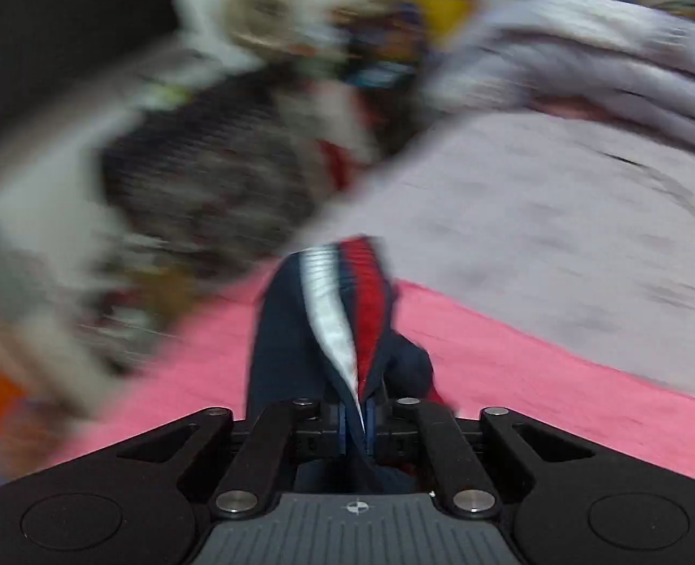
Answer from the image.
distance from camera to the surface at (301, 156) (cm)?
135.9cm.
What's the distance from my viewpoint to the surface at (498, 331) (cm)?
31.3cm.
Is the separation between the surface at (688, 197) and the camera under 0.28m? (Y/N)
N.
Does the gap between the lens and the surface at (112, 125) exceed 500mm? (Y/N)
Y.
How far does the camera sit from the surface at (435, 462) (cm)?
6.7cm.
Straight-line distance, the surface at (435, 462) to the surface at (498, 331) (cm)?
26.7cm.
